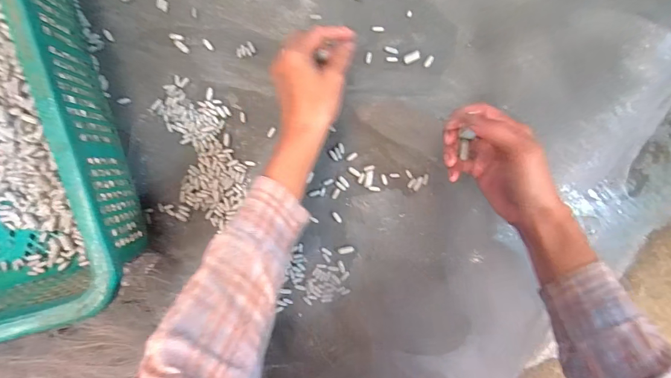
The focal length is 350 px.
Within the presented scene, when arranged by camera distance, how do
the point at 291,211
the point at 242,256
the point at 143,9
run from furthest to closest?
1. the point at 143,9
2. the point at 291,211
3. the point at 242,256

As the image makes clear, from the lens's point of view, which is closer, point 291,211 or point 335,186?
point 291,211

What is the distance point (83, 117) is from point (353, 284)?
333 millimetres

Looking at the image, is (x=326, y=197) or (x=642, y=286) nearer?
(x=326, y=197)

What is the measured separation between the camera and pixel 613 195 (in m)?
0.424

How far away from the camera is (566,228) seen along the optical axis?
0.963ft

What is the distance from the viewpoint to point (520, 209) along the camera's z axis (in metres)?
0.311

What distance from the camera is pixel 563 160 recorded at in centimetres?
35.5

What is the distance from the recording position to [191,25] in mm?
390

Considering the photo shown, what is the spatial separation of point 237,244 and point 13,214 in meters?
0.310

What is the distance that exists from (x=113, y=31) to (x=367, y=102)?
294mm

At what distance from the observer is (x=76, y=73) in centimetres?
34.3

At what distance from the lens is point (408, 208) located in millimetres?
419

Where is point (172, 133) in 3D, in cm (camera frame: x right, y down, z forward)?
(-18.6, -6.4, 40.3)

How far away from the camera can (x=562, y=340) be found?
289 millimetres

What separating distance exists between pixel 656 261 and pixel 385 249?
0.509 metres

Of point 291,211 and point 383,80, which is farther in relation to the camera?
point 383,80

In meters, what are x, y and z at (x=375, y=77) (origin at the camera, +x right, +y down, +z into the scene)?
(0.046, -0.130, 0.410)

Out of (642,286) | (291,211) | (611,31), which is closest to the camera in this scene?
(291,211)

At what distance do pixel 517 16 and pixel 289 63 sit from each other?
0.259 m

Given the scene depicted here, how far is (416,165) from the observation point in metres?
0.418

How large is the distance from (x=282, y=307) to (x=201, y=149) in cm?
21.1

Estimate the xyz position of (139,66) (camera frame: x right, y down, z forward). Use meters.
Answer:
(-0.220, -0.137, 0.396)
